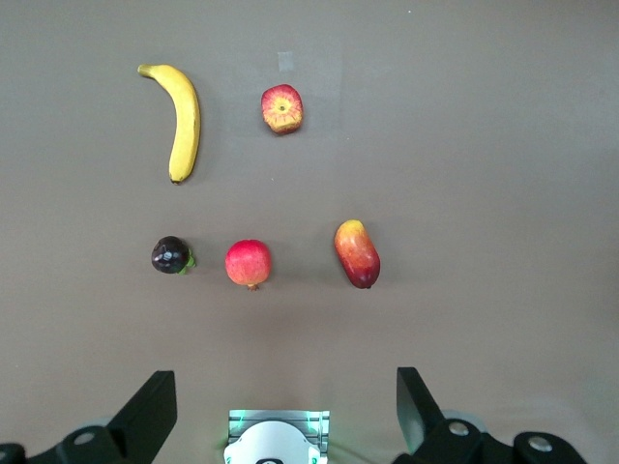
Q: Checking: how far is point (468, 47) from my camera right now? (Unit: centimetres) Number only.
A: 61.7
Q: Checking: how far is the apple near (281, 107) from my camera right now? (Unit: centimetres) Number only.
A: 56.8
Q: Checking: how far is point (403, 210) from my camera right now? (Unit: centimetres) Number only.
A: 66.7
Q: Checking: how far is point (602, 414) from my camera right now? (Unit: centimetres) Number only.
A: 77.1
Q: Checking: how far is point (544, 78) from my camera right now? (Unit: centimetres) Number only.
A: 63.1
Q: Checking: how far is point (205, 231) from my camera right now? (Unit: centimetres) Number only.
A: 66.1
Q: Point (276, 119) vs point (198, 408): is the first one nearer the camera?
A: yes
